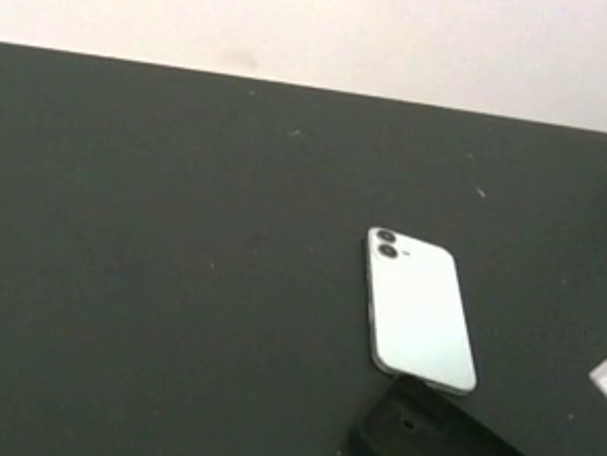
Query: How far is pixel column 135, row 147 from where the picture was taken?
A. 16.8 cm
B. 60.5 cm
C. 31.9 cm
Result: B.
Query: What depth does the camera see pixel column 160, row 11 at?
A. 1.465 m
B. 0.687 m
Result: B.
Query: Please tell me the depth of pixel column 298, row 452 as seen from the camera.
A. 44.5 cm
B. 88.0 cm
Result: A.
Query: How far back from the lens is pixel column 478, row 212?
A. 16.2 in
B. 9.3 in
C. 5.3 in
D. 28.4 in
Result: D.
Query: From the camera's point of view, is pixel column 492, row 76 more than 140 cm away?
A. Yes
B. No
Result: B.
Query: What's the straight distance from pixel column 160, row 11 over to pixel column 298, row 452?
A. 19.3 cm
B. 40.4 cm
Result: B.
